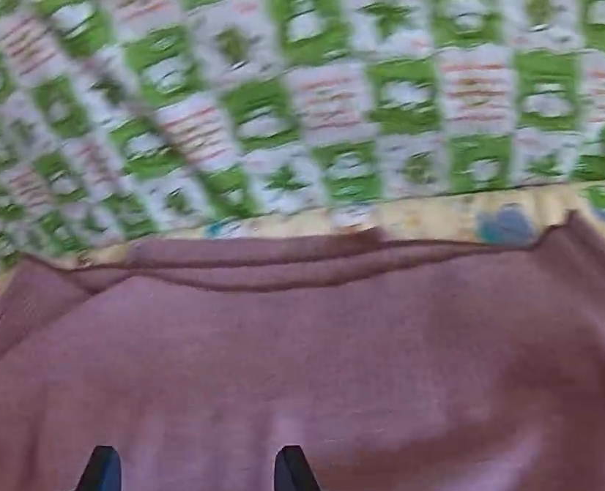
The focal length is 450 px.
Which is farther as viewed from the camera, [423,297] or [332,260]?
[332,260]

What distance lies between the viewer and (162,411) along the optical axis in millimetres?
218

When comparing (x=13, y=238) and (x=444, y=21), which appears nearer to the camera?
(x=444, y=21)

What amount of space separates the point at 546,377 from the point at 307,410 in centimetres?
11.0

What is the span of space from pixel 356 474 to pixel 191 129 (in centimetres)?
21.1

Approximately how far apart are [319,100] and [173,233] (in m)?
0.148

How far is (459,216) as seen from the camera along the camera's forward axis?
0.863 feet

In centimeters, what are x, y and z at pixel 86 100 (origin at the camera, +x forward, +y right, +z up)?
(25.3, -12.9, 9.8)

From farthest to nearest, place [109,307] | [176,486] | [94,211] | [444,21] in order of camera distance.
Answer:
[94,211], [109,307], [444,21], [176,486]

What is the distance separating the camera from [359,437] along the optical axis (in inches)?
6.98

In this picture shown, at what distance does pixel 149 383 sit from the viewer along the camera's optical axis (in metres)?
0.232

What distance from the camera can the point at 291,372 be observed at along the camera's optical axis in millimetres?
212

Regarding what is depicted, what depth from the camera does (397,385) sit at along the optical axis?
7.55 inches

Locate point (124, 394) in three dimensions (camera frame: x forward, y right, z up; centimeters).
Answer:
(23.1, -10.0, -8.3)

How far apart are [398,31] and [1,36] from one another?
235 millimetres

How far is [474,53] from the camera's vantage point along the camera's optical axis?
8.39 inches

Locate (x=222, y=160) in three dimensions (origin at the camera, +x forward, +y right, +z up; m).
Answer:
(0.279, -0.048, 0.054)

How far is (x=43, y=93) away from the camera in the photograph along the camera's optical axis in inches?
9.83

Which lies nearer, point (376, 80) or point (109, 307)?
point (376, 80)

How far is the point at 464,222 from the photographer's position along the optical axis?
259mm

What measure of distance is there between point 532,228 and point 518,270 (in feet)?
0.127

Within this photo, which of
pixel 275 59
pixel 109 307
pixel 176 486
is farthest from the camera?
pixel 109 307

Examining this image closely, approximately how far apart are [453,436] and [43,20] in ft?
1.001
